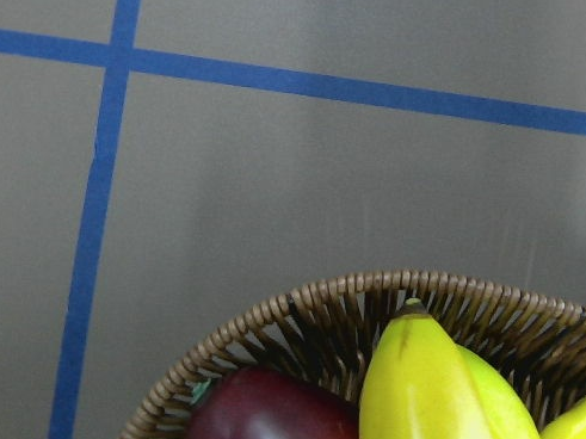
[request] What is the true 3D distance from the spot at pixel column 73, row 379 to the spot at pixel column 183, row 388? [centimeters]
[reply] 7.0 cm.
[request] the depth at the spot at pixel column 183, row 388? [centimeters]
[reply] 19.8 cm.
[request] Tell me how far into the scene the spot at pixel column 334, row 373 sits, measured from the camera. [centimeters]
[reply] 22.9 cm.
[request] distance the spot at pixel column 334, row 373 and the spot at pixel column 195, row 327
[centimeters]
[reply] 6.2 cm.
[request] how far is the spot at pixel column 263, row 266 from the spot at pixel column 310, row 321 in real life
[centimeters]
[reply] 4.3 cm.
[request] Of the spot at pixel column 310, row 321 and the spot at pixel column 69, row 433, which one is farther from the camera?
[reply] The spot at pixel column 69, row 433.
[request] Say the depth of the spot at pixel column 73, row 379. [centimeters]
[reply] 24.0 cm.
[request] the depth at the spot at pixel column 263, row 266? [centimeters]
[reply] 23.8 cm.
